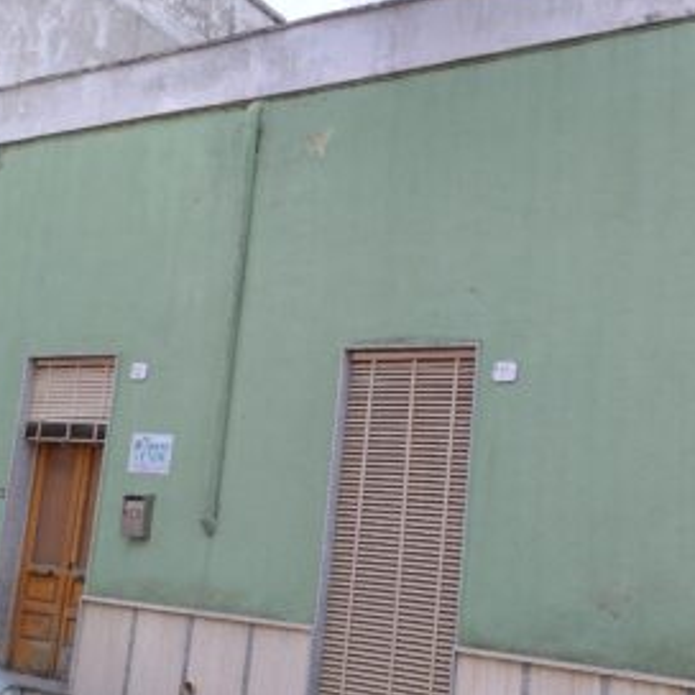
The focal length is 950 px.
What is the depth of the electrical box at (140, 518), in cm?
698.4
